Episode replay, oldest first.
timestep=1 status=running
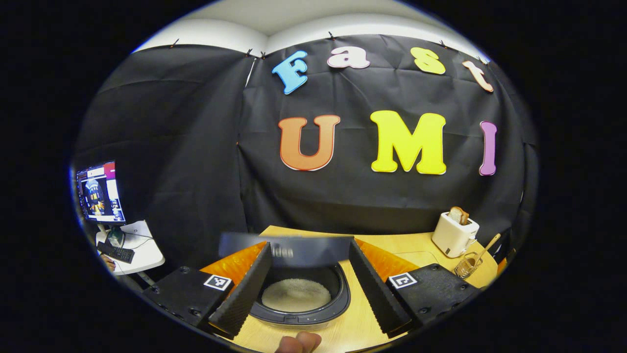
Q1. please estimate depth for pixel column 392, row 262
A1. 90 mm.

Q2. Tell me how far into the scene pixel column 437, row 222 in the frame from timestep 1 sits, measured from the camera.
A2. 544 mm.

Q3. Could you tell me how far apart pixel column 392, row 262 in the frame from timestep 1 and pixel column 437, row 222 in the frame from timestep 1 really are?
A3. 727 mm.

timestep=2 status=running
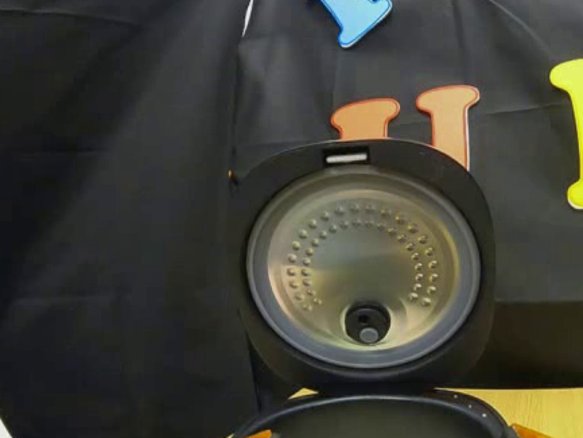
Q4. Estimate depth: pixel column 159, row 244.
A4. 945 mm.

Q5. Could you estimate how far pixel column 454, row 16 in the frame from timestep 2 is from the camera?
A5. 748 mm.

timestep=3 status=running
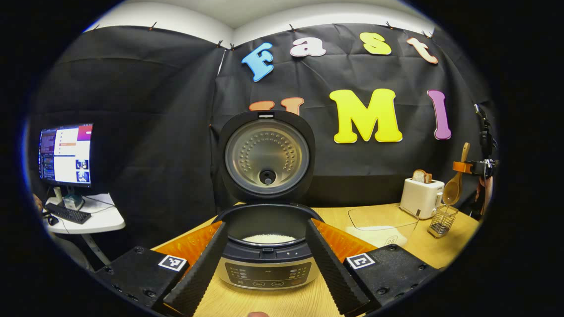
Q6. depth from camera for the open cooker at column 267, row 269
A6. 161 mm.

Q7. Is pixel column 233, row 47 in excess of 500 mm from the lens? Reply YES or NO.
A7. YES.

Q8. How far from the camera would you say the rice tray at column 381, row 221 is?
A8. 465 mm.

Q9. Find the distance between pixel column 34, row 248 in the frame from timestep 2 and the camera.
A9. 814 mm.

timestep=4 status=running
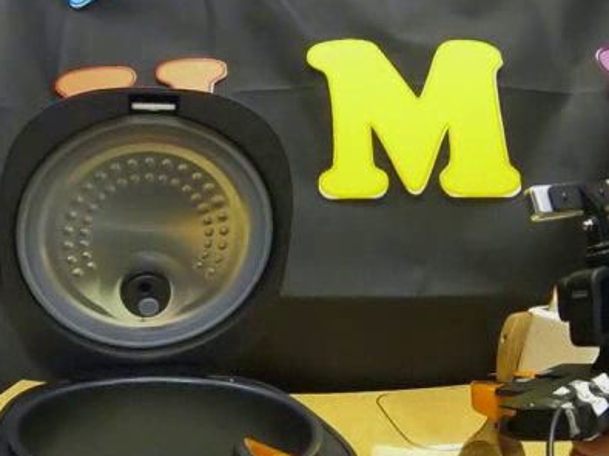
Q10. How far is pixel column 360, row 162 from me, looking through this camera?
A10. 771 mm.

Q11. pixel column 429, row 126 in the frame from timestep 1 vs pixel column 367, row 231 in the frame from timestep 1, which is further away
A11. Pixel column 367, row 231 in the frame from timestep 1.

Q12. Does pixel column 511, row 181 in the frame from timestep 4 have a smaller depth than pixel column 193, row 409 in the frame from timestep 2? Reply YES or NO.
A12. YES.

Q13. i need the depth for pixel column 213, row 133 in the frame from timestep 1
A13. 716 mm.

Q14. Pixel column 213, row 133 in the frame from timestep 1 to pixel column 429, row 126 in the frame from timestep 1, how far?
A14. 1064 mm.

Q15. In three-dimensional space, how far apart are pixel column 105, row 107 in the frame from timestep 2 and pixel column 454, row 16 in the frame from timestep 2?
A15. 787 mm.

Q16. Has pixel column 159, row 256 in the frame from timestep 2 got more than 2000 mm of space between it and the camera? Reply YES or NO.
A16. NO.

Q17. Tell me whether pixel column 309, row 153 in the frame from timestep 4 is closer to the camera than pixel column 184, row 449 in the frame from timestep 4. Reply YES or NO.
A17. NO.

